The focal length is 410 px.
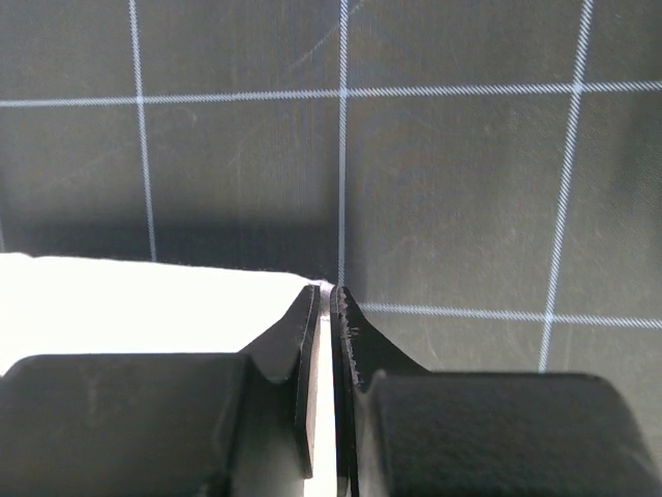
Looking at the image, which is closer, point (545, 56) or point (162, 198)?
point (545, 56)

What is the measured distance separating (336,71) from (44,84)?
0.16 m

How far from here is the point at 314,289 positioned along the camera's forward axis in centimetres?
13.8

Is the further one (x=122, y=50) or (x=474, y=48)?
(x=122, y=50)

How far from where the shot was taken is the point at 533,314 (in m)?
0.20

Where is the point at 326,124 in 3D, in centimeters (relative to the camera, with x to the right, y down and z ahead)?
(-0.3, -6.1, 20.0)

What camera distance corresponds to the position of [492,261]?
7.86 inches

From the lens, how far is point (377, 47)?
0.618ft

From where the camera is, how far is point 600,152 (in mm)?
181

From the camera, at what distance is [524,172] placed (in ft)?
0.62

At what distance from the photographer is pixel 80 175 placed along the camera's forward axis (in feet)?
0.75

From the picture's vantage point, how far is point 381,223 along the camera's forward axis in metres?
0.20

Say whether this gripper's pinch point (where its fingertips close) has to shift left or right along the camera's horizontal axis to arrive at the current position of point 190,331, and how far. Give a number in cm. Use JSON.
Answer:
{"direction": "left", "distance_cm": 7.6}

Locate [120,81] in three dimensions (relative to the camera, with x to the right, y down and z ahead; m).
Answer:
(-0.113, -0.089, 0.214)

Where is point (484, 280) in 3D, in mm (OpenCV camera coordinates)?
(76, 16, 202)

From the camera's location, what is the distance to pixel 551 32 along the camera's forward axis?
0.17 metres

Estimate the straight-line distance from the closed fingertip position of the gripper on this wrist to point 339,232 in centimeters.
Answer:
6.6

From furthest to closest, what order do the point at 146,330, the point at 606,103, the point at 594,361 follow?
1. the point at 146,330
2. the point at 594,361
3. the point at 606,103

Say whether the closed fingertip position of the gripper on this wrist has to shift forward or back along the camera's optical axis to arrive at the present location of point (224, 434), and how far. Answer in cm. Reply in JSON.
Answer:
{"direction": "back", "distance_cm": 11.2}

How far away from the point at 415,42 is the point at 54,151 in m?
0.21

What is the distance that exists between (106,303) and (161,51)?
0.466ft

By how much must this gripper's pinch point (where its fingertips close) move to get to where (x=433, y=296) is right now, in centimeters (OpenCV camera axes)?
(5.5, 0.7, 5.9)

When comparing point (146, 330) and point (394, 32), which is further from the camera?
point (146, 330)

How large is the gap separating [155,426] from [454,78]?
0.19 meters

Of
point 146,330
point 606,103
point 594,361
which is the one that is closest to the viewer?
point 606,103

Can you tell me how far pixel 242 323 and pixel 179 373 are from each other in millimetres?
191

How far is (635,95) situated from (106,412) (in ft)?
0.73
